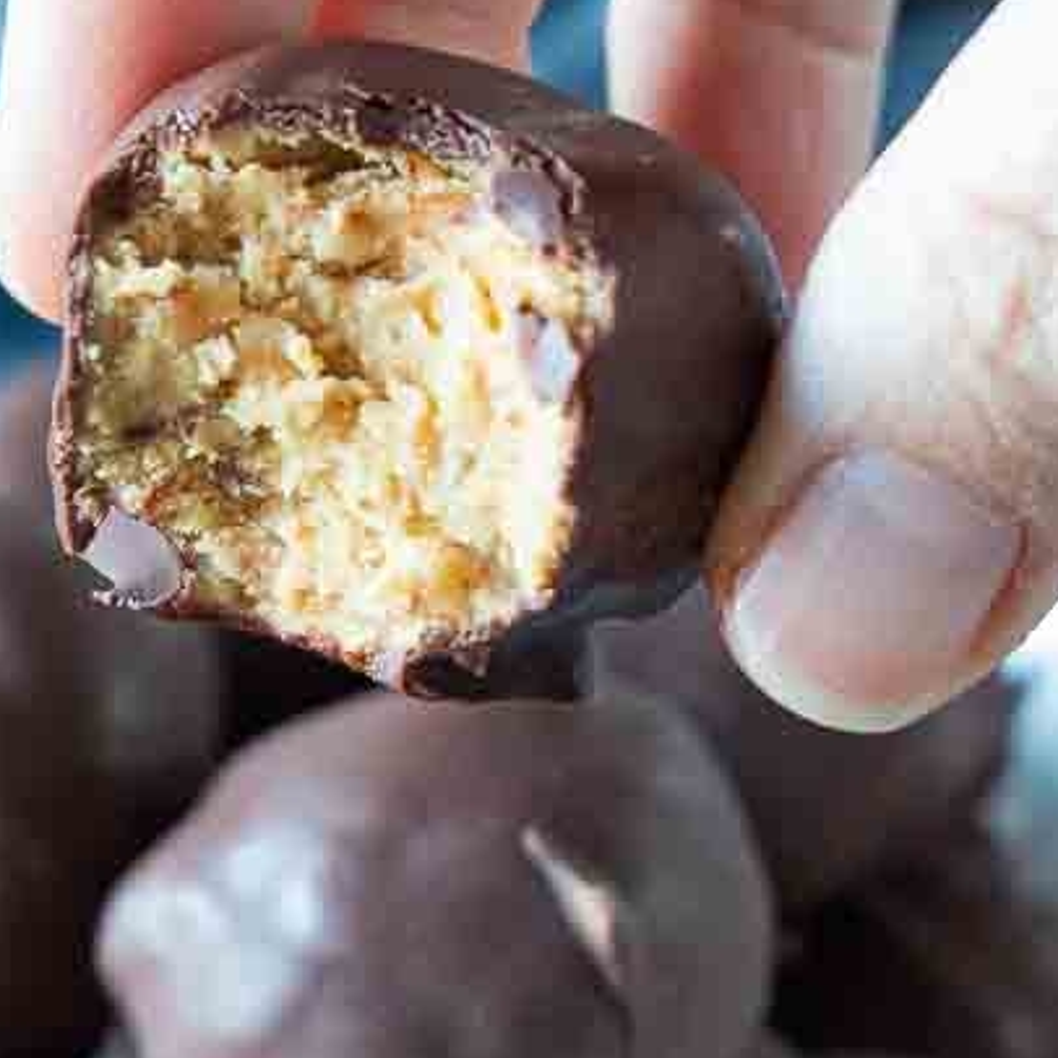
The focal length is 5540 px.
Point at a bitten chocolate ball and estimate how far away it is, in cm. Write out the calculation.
Position in the image: (405, 360)
Endpoints: (66, 360), (767, 360)
Span in the image = 767 - 66 = 701 px
Physical span ≈ 3.2 cm
Distance from the camera = focal length * physical span / span in the image = 5540 * 3.2 / 701 = 25.3 cm
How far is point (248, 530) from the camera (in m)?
0.263
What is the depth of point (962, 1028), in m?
0.320
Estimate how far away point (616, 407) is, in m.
0.243
